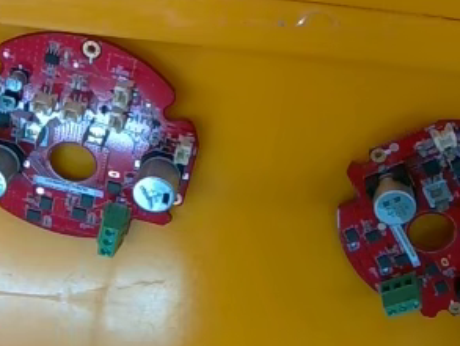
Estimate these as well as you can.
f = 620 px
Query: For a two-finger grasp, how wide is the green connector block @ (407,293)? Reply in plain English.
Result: The estimated width of the green connector block @ (407,293) is 1.7 cm.
